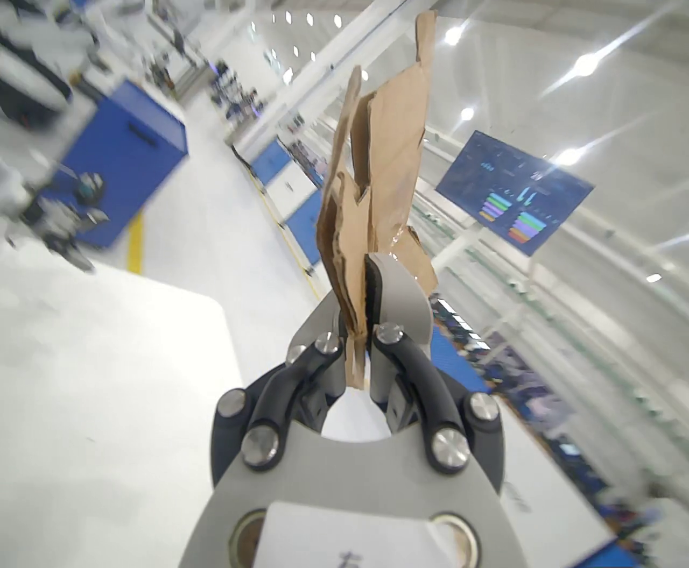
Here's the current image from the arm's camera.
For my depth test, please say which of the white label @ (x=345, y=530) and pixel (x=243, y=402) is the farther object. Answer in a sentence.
Of the pair the white label @ (x=345, y=530) and pixel (x=243, y=402), the one farther out is pixel (x=243, y=402).

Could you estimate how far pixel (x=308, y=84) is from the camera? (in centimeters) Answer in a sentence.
Pixel (x=308, y=84) sits 410.0 centimeters from the camera.

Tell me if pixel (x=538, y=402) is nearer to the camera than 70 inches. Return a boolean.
false

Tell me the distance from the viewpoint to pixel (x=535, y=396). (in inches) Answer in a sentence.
Pixel (x=535, y=396) is at a depth of 127.3 inches.

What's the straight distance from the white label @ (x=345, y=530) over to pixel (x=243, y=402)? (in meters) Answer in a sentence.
The white label @ (x=345, y=530) and pixel (x=243, y=402) are 0.042 meters apart.

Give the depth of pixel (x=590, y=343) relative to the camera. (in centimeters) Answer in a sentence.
Pixel (x=590, y=343) appears at a camera distance of 320.0 centimeters.

